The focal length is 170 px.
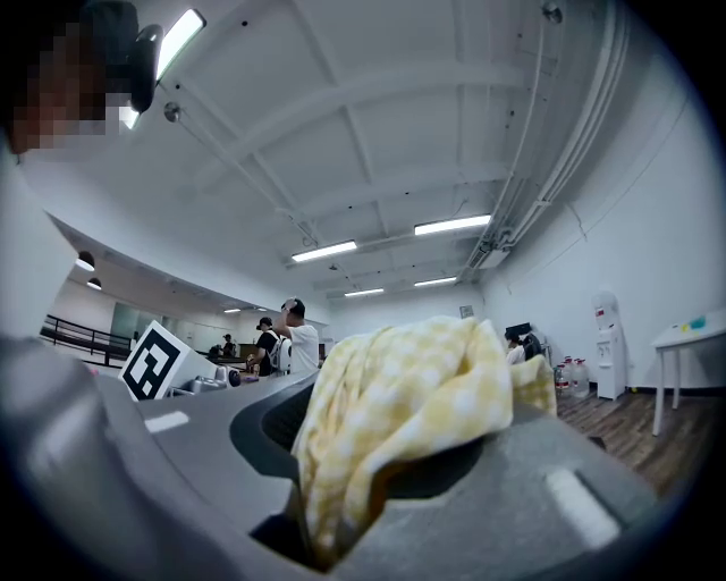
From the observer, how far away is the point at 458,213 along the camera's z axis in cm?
301.4

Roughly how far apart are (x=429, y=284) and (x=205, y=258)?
5336 millimetres

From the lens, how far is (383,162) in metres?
2.245

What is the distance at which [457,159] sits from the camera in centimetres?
207.1

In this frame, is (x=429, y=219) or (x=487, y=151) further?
(x=429, y=219)

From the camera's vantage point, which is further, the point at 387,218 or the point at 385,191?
the point at 387,218

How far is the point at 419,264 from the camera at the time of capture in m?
4.620

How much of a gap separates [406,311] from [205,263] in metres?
4.823

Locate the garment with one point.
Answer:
(396, 385)

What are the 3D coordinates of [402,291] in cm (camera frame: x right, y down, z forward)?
(128.0, 13.0, 505.5)

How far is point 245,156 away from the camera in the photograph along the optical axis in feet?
6.205

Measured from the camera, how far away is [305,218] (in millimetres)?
3024

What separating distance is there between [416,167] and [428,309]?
143.89 inches

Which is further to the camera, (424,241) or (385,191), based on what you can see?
(424,241)

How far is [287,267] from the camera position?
4.307 metres

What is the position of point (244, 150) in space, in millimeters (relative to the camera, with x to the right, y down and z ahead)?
(-1670, -1981, 1802)

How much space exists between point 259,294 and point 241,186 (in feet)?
7.071

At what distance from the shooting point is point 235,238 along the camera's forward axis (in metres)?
2.932
